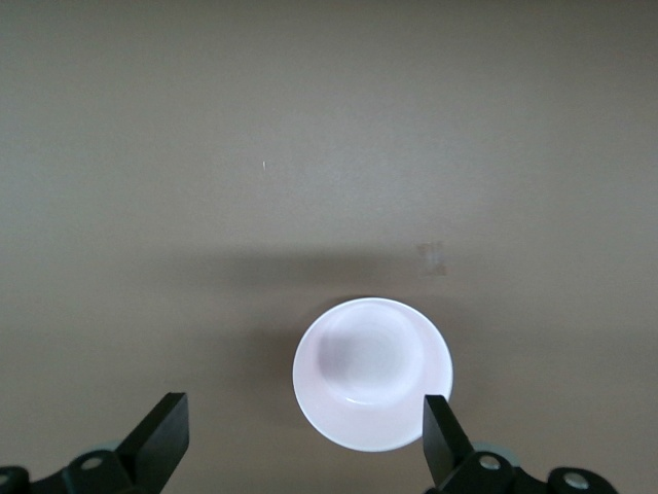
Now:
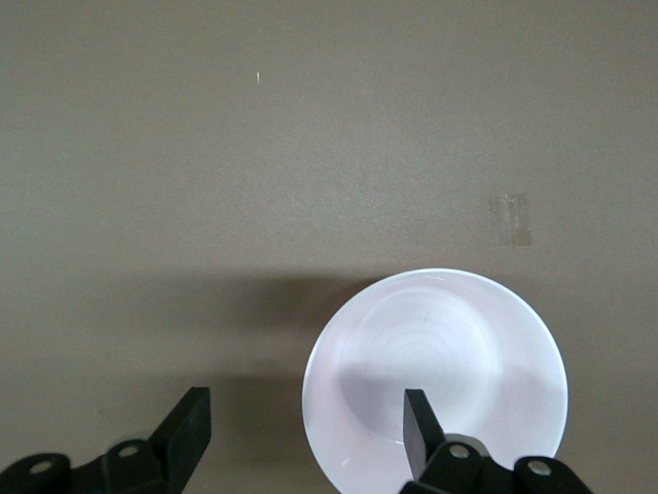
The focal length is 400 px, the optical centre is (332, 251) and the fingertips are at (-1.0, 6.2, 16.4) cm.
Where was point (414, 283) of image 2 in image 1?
[368, 302]
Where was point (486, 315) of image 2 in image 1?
[414, 324]
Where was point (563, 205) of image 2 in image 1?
[467, 249]
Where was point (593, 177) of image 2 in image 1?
[488, 231]
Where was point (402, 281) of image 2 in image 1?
[360, 302]
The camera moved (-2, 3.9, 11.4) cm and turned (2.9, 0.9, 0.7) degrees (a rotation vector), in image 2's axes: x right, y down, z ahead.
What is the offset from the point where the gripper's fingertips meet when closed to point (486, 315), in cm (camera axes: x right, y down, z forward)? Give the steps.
Same point in image 1: (414, 324)
Lens distortion: small
With the camera's turn undone = (414, 324) rotated by (-2.9, -0.9, -0.7) degrees = (409, 344)
Shift in x = 409 - 486 = -77 px
Pixels from centre = 409 - 332 = 77 px
Depth = (focal length × move right - pixels from centre × move ahead) / shift = (400 × (-2) - 77 × 11.4) / (-77) = (-800 - 877.8) / (-77) = -1677.8 / (-77) = 21.8 cm
Right of the camera = (x - centre x) × depth / focal length = (486 - 332) × 21.8 / 400 = 8.4 cm
Down from the camera = (y - centre y) × depth / focal length = (315 - 251) × 21.8 / 400 = 3.5 cm
From the fingertips = (right, down, depth) - fingertips = (8.4, 3.5, 21.8) - (-1.0, 6.2, 16.4) = (9.4, -2.7, 5.4) cm
Would the fingertips close on that exact spot? no
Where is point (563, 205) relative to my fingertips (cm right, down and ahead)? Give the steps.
Same point in image 1: (467, 249)
Lens distortion: small
With the camera's turn undone = (467, 249) rotated by (-2.9, -0.9, -0.7) degrees = (460, 268)
Shift in x = 460 - 563 = -103 px
Pixels from centre = 460 - 332 = 128 px
Depth = (focal length × move right - pixels from centre × move ahead) / shift = (400 × (-2) - 128 × 11.4) / (-103) = (-800 - 1459.2) / (-103) = -2259.2 / (-103) = 21.9 cm
Right of the camera ≈ 12.8 cm
Down from the camera ≈ -2.6 cm
From the fingertips = (right, down, depth) - fingertips = (12.8, -2.6, 21.9) - (-1.0, 6.2, 16.4) = (13.8, -8.8, 5.5) cm
Would the fingertips close on that exact spot? no
